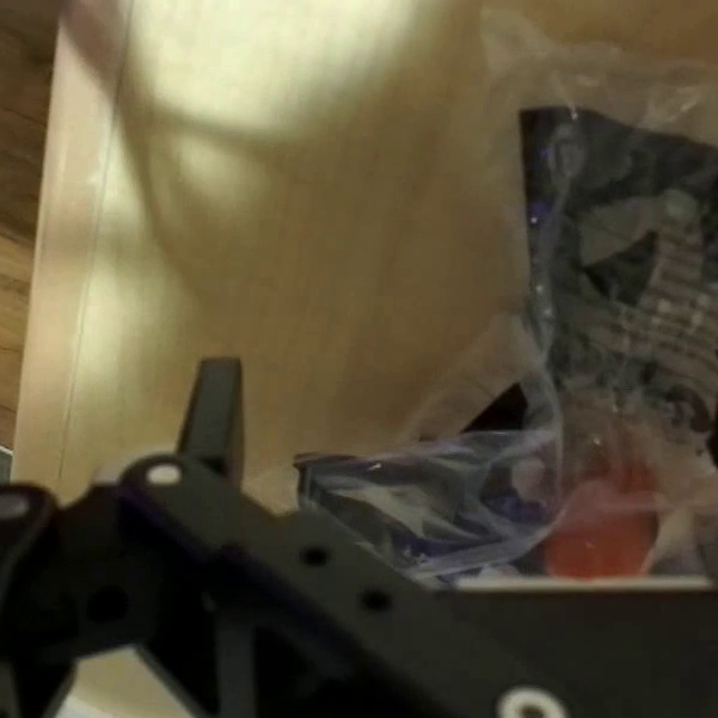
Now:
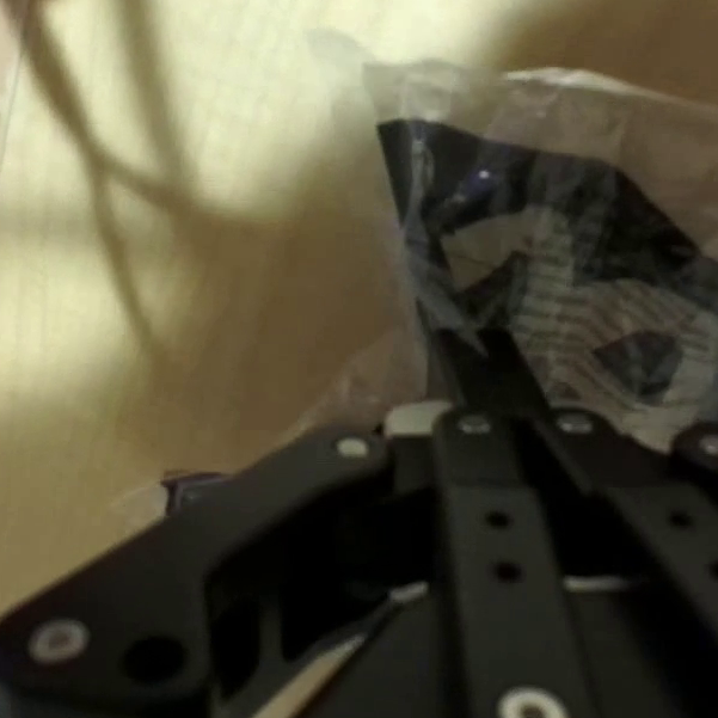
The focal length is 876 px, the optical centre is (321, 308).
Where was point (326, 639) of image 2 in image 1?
on the gripper
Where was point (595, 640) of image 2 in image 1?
on the gripper
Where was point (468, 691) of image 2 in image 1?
on the gripper
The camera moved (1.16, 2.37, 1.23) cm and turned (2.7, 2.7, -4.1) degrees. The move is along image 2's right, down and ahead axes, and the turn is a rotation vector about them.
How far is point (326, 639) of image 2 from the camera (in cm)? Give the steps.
Match in image 1: it moves with the camera, so can't triangulate
Depth ≈ 11.8 cm
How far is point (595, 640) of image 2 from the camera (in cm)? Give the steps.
Match in image 1: it moves with the camera, so can't triangulate
Depth ≈ 8.9 cm
